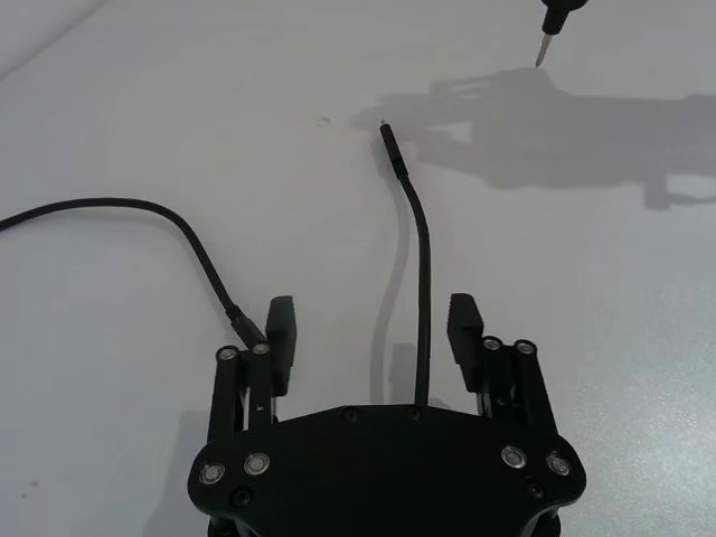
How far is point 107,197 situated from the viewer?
0.837 ft

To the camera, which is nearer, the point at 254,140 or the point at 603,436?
the point at 603,436

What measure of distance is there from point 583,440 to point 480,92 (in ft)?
0.797

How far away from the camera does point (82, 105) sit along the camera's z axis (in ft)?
1.023

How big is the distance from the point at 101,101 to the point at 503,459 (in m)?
0.350

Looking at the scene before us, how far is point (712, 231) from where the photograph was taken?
24.6cm

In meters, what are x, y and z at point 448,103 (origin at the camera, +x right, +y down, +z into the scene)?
(0.065, -0.119, 0.313)

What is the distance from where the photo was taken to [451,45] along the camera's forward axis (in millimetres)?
357

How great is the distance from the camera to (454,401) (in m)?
0.190

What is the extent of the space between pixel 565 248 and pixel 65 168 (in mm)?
303

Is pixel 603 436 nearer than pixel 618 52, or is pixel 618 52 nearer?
pixel 603 436

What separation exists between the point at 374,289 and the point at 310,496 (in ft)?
0.473

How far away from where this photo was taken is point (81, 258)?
0.783 ft

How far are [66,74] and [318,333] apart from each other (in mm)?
297

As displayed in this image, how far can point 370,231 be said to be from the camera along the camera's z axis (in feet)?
0.823

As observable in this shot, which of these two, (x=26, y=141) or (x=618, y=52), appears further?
(x=618, y=52)

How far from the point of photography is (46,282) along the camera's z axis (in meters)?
0.230

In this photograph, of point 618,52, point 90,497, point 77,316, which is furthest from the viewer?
point 618,52

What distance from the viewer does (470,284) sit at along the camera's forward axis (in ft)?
0.733

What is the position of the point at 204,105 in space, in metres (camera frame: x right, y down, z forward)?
(-0.110, -0.119, 0.316)

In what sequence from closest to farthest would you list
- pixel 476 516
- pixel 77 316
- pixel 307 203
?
pixel 476 516
pixel 77 316
pixel 307 203

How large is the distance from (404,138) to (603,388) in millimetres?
190

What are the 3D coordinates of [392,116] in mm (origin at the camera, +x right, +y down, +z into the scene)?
(25, -108, 309)
